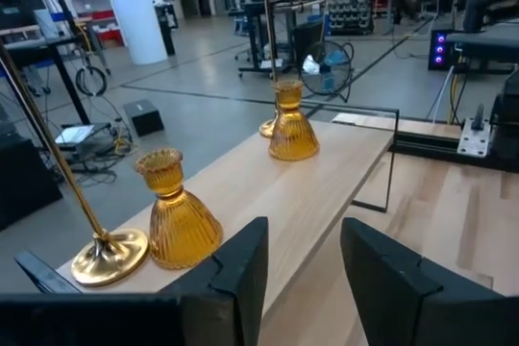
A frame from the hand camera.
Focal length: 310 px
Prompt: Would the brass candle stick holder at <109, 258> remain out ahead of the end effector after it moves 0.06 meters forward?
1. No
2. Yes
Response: 2

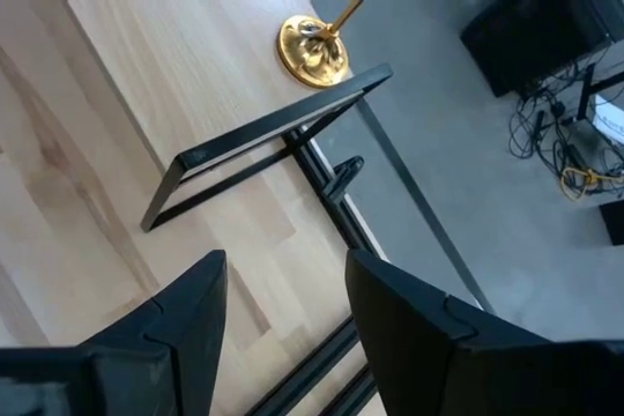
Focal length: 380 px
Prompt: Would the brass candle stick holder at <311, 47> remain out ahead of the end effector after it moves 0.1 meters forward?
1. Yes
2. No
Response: 1

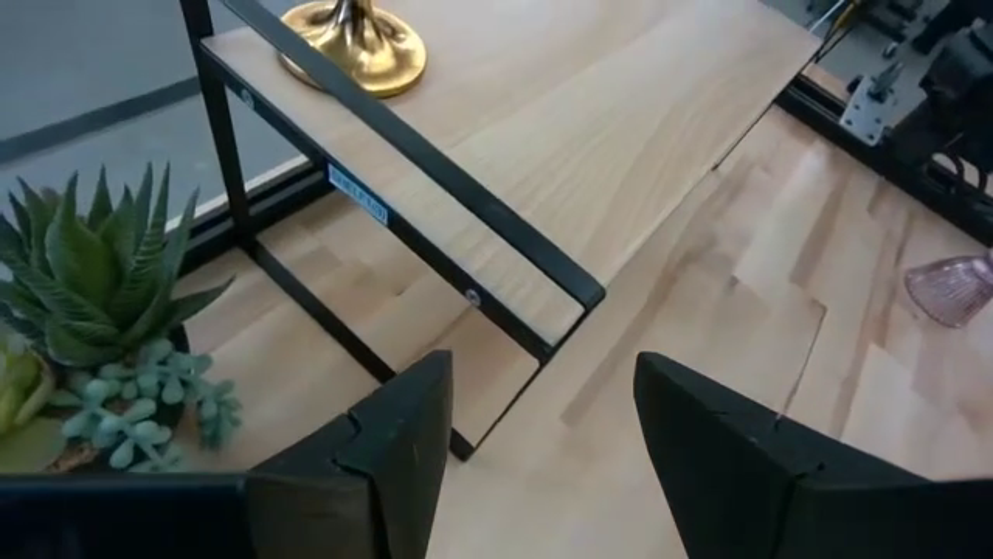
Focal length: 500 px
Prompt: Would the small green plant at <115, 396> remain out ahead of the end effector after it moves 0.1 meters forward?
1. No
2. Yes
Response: 1

